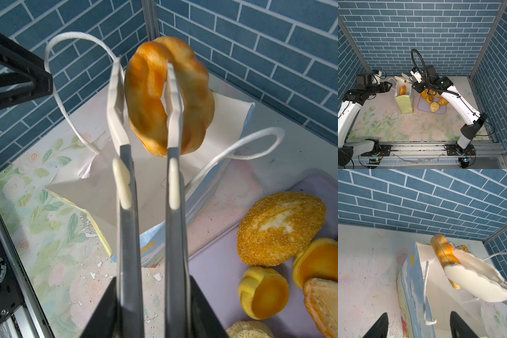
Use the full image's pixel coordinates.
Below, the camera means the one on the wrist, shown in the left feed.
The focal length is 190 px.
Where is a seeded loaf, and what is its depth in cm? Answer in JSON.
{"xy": [280, 225], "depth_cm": 32.9}
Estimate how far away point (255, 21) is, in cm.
41.1
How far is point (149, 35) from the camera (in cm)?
68.9
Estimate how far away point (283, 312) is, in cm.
34.0
